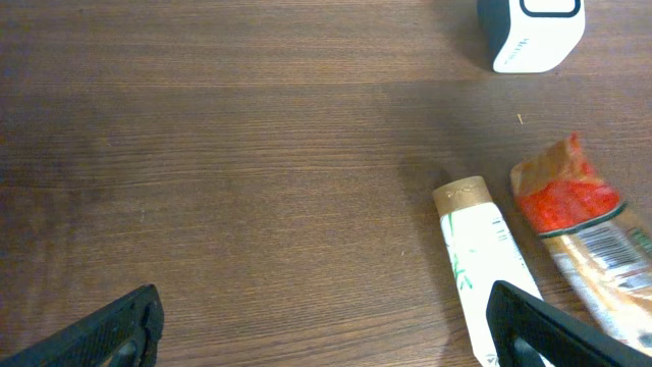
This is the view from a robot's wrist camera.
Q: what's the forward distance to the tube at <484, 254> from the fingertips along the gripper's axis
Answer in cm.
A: 15
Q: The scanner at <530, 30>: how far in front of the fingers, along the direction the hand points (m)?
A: 0.32
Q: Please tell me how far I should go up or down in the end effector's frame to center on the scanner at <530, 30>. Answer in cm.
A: 7 up
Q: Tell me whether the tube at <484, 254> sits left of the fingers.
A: No.
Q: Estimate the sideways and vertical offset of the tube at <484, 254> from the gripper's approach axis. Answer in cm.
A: 13 right / 10 down
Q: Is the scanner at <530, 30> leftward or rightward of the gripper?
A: right
